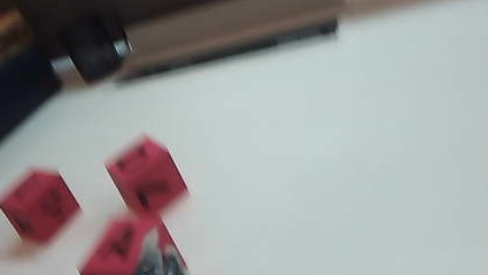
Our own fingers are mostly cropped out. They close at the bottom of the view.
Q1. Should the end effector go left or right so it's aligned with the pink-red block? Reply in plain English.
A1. Should be left.

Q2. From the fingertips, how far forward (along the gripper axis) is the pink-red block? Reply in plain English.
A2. Close to 191 millimetres.

